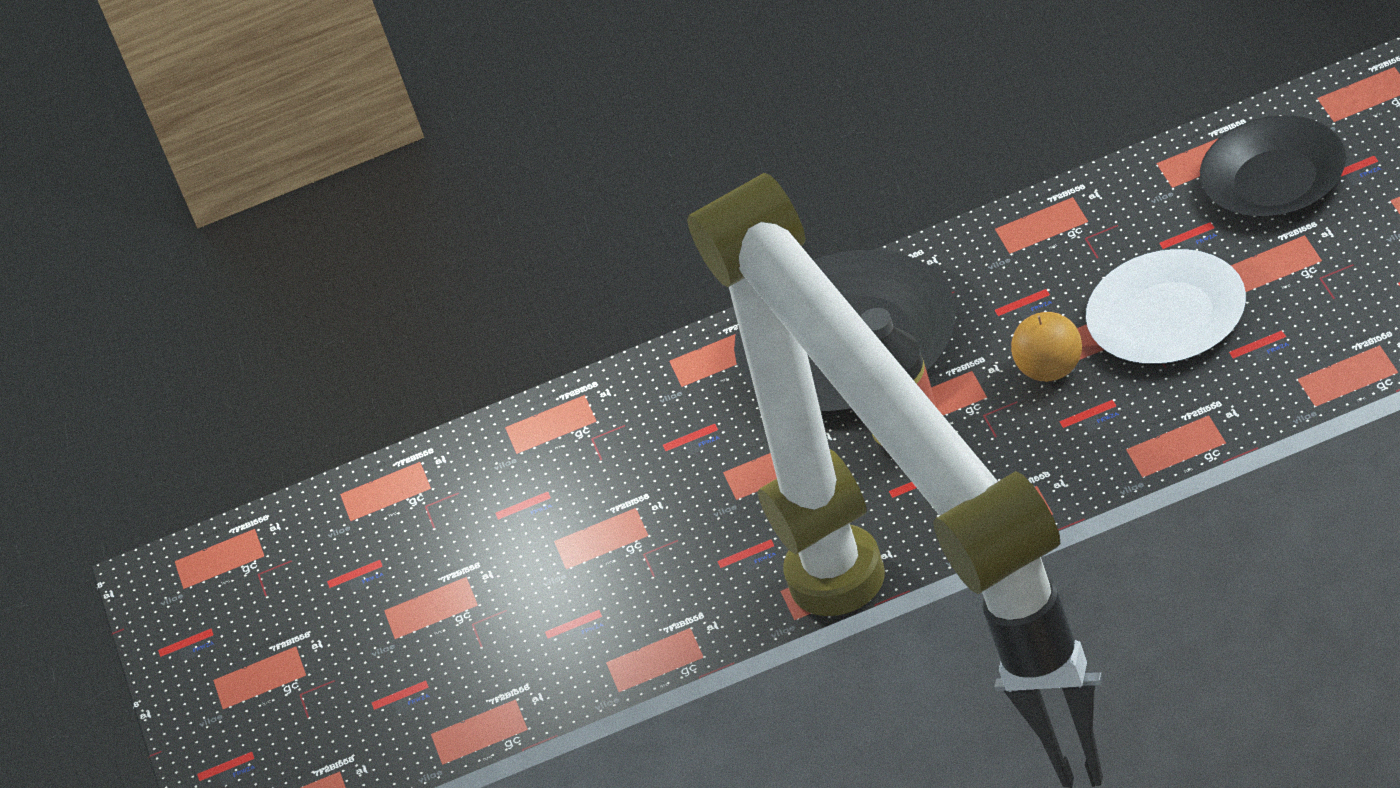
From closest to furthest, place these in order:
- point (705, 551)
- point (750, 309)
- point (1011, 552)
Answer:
point (1011, 552) < point (750, 309) < point (705, 551)

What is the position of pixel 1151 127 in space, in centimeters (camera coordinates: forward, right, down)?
(560.0, 59.0, -34.8)

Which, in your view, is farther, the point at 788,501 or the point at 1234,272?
the point at 1234,272

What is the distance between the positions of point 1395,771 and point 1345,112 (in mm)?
717

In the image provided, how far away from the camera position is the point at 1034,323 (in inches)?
160.75

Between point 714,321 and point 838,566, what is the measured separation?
427mm

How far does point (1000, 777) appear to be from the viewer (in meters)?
3.769

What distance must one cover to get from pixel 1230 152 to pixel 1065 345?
0.324 m

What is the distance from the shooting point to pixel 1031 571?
337.6cm

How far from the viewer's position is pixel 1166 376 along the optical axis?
407.9 centimetres

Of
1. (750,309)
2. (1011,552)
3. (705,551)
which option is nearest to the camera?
(1011,552)

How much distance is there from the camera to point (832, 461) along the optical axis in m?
3.899

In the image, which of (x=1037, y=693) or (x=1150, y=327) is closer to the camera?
(x=1037, y=693)

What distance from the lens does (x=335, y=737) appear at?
4.006 metres

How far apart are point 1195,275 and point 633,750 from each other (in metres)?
0.872

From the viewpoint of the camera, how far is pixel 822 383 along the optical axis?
4.178m

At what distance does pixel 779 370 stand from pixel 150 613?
0.796 meters

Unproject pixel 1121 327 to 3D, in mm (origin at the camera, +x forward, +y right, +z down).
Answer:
(4132, 407, -64)

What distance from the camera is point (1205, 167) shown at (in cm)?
424.1

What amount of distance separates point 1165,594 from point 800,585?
16.05 inches

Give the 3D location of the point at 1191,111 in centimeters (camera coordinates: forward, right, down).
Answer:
(560.3, 64.3, -37.0)

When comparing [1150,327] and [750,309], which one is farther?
[1150,327]

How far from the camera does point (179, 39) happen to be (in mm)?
5706
